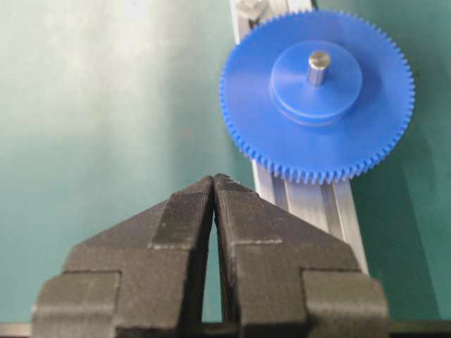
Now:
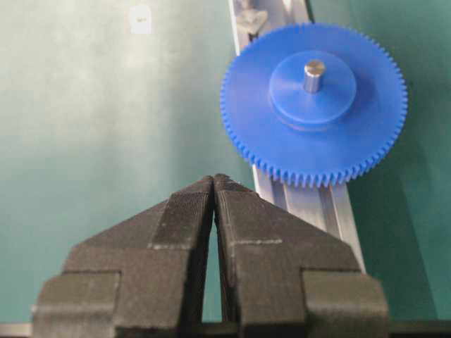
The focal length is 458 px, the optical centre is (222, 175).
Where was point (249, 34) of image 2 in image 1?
[250, 21]
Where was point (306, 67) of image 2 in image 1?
[311, 59]
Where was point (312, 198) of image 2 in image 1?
[314, 194]
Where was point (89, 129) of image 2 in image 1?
[82, 119]
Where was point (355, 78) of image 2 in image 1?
[361, 70]
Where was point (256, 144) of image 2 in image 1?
[257, 139]
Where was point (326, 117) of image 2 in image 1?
[331, 112]
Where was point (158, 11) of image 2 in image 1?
out of view
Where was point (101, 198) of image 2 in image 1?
[95, 192]
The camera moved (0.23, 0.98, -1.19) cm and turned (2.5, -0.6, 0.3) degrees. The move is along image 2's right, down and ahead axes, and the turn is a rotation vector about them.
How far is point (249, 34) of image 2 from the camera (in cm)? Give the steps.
In image 1: (250, 21)
Lens distortion: small
With the camera's turn undone = (250, 21) rotated by (-2.5, 0.6, -0.3) degrees = (254, 43)
Parallax in y = 43 - 34 = 9 px, too small to triangulate
Depth by eye: about 36.5 cm
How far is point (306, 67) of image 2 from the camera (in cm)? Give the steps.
In image 1: (311, 59)
Lens distortion: small
With the camera's turn undone = (311, 59) rotated by (-2.5, 0.6, -0.3) degrees = (315, 79)
Parallax in y = 79 - 67 = 12 px
Pixels from centre = 79 - 175 = -96 px
Depth = (focal length * move down - pixels from centre * move ahead) / parallax = (458 * 0.98 - (-96) * (-1.19)) / 12 = (448.84 - 114.24) / 12 = 334.6 / 12 = 27.9 cm
